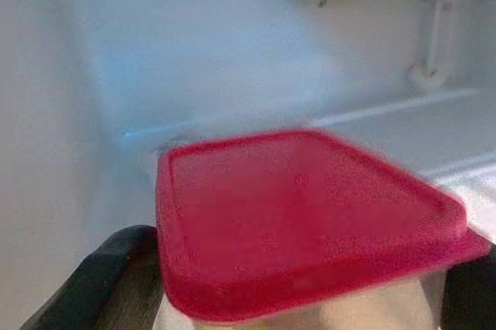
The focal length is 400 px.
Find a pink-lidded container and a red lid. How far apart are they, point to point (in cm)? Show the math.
Pink-lidded container: pixel (308, 251), depth ≈ 7.4 cm
Red lid: pixel (285, 220), depth ≈ 8.7 cm
Offset across the image ≈ 0.6 cm
Depth offset = 8.7 − 7.4 = 1.3 cm
Total distance = √(offset across the image² + depth offset²) = √(0.6² + 1.3²) = 1.4 cm
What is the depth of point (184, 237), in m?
0.081
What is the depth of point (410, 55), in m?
0.343
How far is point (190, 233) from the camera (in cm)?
8.2
